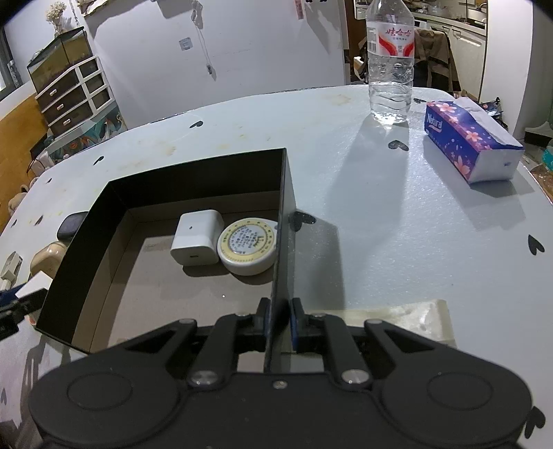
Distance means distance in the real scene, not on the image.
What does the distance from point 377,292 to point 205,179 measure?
0.177 metres

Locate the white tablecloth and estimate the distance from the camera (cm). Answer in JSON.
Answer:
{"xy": [363, 207], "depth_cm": 23.6}

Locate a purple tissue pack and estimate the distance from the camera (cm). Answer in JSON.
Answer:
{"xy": [470, 140], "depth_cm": 20.5}

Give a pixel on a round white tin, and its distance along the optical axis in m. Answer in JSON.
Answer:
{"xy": [246, 246], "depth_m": 0.204}

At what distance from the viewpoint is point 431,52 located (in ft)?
2.487

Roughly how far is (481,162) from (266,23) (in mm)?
1016

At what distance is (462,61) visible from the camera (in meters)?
1.190

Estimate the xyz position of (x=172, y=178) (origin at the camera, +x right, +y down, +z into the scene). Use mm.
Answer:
(-105, -59, 225)

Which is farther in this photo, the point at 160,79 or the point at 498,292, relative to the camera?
the point at 160,79

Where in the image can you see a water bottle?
(391, 61)

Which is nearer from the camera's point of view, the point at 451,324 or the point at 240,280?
the point at 451,324

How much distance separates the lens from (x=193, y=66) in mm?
910

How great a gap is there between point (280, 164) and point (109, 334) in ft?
0.722

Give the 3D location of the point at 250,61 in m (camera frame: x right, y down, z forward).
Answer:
(-0.137, -0.767, 0.909)

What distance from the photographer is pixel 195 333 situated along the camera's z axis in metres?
0.080

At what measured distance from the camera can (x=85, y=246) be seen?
0.637 ft

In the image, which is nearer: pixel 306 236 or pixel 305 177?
pixel 306 236

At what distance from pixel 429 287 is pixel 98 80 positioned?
1.443 metres

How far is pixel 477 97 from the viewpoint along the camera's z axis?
3.930 ft

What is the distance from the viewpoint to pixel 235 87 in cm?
100.4

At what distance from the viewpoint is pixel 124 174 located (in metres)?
0.372

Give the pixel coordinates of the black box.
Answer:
(281,220)
